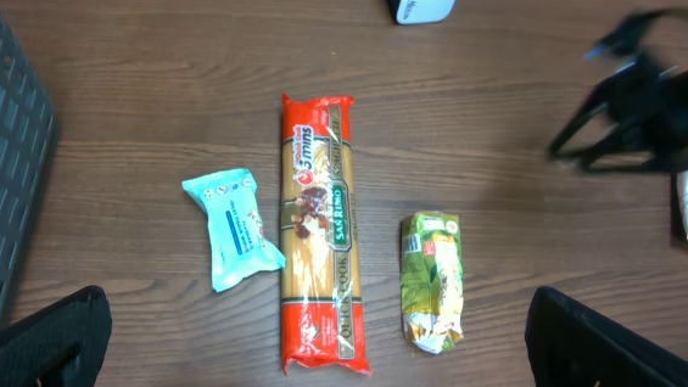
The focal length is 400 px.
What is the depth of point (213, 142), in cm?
48.4
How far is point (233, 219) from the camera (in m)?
0.414
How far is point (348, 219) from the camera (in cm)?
43.7
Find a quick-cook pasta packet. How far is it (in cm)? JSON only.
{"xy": [323, 321], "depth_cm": 38.6}
